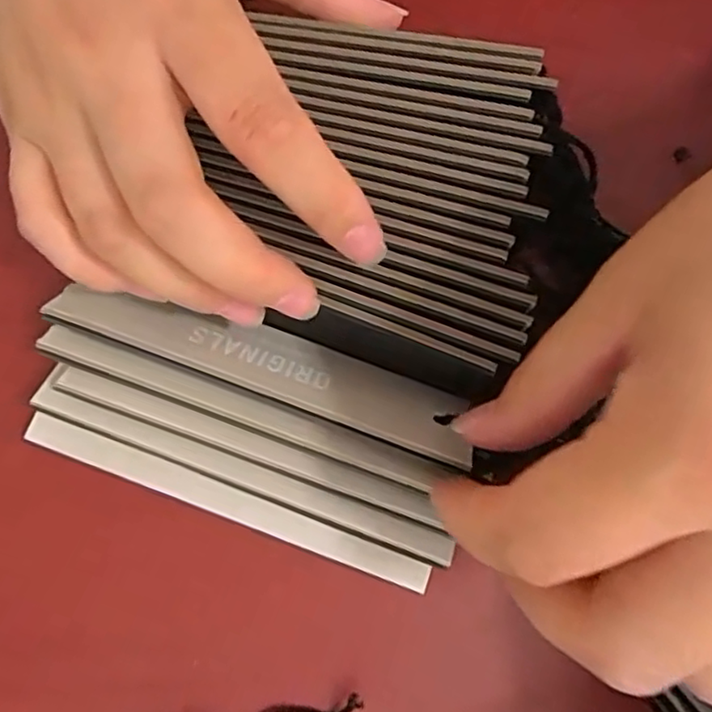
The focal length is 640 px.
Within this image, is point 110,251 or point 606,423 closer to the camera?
point 606,423

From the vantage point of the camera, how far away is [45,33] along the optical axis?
5.49 inches

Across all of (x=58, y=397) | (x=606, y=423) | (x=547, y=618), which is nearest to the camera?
(x=606, y=423)

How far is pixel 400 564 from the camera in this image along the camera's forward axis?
190 millimetres

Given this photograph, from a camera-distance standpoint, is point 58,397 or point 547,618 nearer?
point 547,618

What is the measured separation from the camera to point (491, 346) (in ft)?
0.57

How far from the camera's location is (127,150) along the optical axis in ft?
0.43

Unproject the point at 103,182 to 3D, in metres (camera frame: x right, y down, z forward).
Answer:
(-0.059, -0.042, 0.143)

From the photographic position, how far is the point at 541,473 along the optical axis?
4.89 inches

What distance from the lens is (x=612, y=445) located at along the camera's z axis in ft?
0.37

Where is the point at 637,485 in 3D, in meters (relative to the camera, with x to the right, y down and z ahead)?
(0.045, 0.020, 0.108)

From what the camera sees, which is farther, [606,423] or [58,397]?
[58,397]

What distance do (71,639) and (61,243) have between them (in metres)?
0.12

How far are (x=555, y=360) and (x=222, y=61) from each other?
9.9cm

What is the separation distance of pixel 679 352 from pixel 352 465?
0.09 metres

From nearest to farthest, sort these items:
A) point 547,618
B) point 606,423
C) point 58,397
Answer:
point 606,423 → point 547,618 → point 58,397

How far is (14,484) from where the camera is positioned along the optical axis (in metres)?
0.21

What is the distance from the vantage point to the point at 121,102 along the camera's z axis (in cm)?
13.3

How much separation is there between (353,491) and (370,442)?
0.01 metres

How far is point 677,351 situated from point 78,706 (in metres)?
0.18

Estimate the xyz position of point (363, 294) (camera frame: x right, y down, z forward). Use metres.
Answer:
(0.002, -0.019, 0.179)

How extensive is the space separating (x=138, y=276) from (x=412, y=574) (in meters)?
0.11

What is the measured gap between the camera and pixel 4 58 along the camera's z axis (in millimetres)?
151
